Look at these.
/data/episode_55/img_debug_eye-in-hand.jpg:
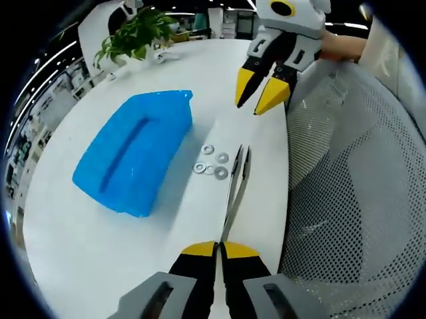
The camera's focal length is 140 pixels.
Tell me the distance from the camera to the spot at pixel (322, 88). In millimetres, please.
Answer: Approx. 166 mm
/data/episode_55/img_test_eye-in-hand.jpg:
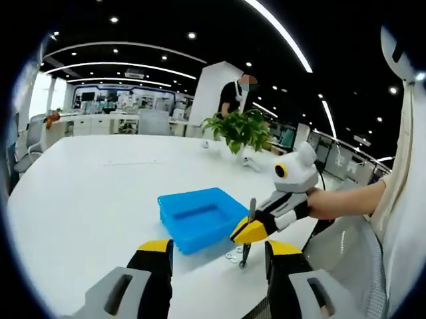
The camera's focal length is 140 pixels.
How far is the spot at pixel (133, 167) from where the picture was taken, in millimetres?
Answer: Approx. 445 mm
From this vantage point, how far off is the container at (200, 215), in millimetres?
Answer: Approx. 316 mm
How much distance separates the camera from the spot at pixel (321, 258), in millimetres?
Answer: Approx. 204 mm
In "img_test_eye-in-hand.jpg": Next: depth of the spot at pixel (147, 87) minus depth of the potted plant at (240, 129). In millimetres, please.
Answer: Approx. 3181 mm
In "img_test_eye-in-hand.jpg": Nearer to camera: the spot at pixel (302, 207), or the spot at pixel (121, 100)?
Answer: The spot at pixel (302, 207)
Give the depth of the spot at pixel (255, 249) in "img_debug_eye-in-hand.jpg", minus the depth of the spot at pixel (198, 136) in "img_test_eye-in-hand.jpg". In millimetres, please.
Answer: -2928 mm
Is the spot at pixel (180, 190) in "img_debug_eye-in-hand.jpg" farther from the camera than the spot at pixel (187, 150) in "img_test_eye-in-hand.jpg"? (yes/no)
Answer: No
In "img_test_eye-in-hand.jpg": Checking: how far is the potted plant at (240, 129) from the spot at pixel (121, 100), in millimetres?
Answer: Approx. 5143 mm
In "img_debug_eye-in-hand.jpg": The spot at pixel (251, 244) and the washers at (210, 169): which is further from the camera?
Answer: The washers at (210, 169)
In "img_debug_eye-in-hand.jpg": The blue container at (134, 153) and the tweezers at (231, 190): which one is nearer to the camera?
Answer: The tweezers
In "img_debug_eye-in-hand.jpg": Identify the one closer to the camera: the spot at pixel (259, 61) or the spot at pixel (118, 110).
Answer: The spot at pixel (259, 61)
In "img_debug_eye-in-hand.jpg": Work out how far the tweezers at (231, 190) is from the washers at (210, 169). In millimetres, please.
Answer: Approx. 36 mm
